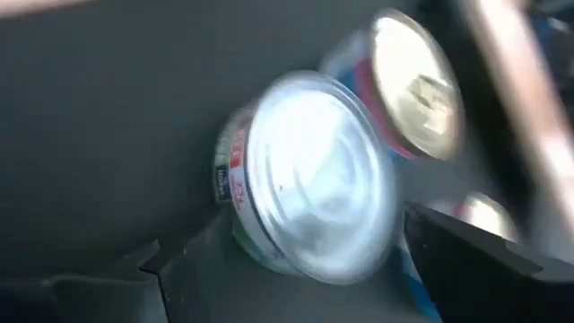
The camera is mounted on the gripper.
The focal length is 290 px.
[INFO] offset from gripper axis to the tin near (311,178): 2 millimeters left / 11 millimeters up
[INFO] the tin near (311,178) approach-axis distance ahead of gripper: 7 millimeters
